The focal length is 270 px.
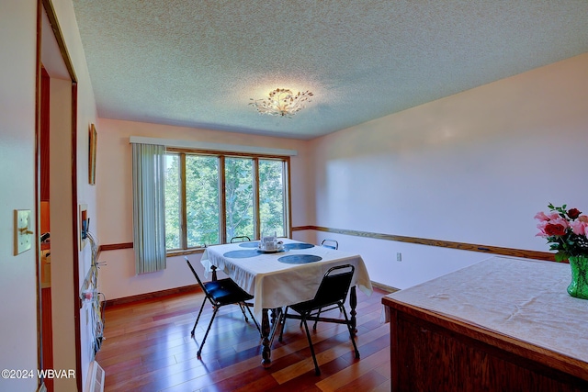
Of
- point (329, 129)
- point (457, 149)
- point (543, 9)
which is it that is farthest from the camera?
point (329, 129)

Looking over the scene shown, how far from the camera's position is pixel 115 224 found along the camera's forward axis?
3447 millimetres

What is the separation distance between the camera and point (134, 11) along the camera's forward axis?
4.95 feet

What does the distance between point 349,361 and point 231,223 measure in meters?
2.74

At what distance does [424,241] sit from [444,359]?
2.31 meters

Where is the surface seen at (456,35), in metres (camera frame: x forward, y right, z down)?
(1.79, 1.09, -1.09)

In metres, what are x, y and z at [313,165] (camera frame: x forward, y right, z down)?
(5.05, 0.38, -0.58)

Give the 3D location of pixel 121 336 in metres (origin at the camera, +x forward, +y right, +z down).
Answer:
(2.58, -1.67, 1.37)

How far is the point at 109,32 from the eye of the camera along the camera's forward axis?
1692mm

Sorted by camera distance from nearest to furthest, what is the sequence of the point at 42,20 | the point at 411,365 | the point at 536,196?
the point at 42,20, the point at 411,365, the point at 536,196

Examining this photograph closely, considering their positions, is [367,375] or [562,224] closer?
[562,224]

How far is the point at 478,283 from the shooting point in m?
1.45

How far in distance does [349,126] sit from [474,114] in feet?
5.67

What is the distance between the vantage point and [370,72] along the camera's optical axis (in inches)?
90.8

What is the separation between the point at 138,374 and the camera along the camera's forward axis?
2.02m

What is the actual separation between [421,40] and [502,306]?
1.71 meters

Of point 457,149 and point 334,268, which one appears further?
point 457,149

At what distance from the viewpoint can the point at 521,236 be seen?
95.5 inches

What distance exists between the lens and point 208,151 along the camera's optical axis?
4047mm

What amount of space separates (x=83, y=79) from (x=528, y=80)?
11.8 ft

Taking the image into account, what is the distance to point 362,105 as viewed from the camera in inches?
124

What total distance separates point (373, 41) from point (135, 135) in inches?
126

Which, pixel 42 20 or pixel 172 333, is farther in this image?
pixel 172 333
